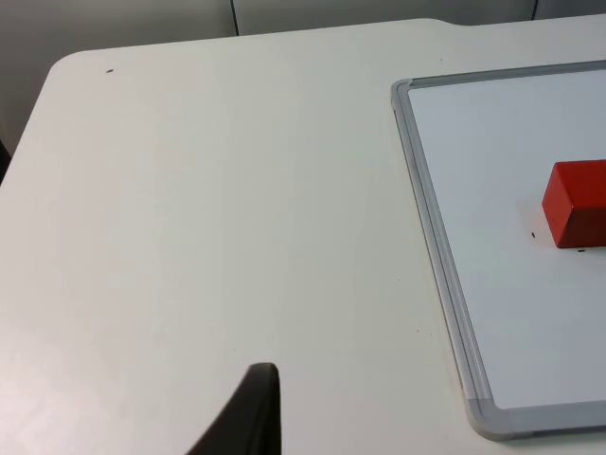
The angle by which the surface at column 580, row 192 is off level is 2 degrees.
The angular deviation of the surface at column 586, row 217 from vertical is 3 degrees.
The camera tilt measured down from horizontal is 48 degrees.
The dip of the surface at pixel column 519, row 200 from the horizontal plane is 1 degree.
